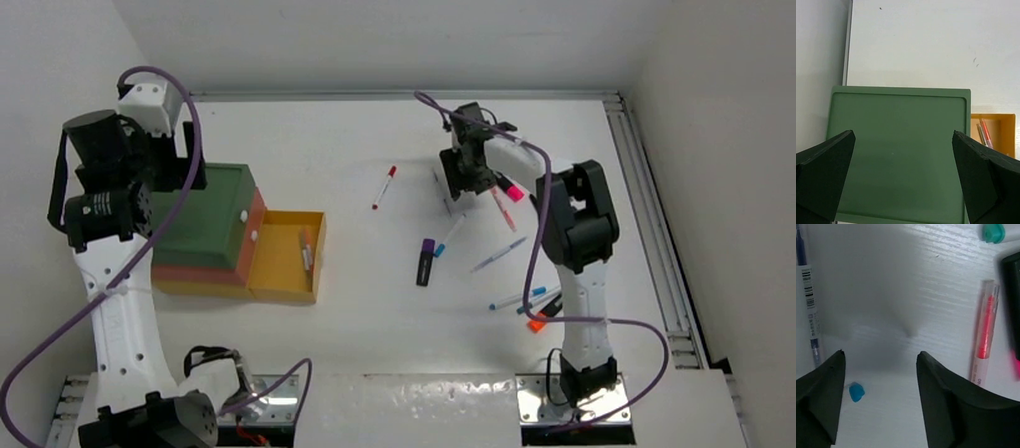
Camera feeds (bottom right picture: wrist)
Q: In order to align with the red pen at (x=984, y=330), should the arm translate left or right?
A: right
